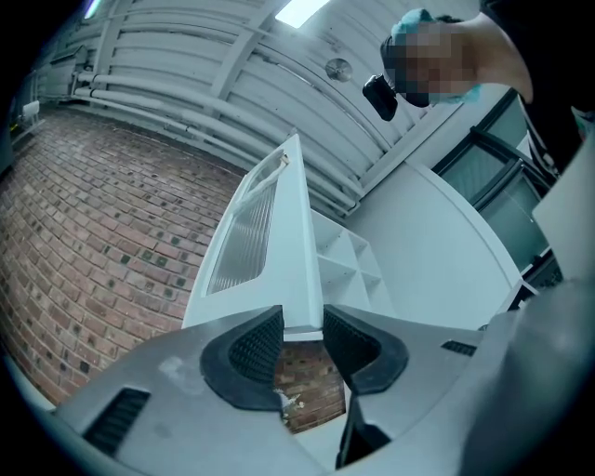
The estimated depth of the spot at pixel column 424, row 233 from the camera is 96.2 centimetres.
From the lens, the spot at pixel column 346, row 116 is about 115.0 centimetres away.
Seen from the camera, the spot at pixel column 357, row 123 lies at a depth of 119.3 centimetres.
